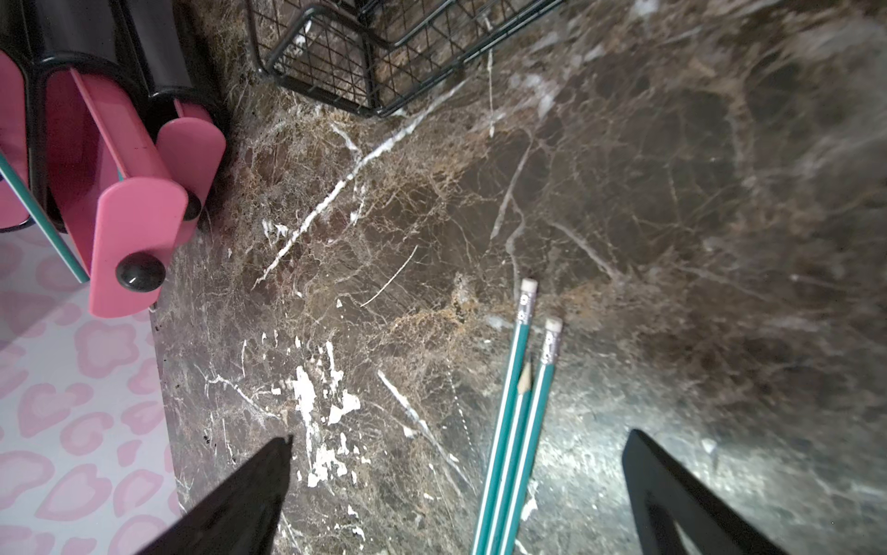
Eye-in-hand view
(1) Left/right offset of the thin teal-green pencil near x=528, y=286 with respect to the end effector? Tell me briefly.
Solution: Around 36 mm right.
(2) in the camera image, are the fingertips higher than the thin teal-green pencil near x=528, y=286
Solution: No.
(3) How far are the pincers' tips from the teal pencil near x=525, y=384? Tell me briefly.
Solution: Around 67 mm to the teal pencil near x=525, y=384.
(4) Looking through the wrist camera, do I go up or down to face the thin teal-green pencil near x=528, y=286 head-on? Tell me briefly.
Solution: Up.
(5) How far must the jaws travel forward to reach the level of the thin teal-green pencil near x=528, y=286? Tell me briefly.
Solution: 68 mm along the approach axis.
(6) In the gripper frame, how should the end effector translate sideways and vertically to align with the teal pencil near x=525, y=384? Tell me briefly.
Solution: Shift 36 mm right and 22 mm down.
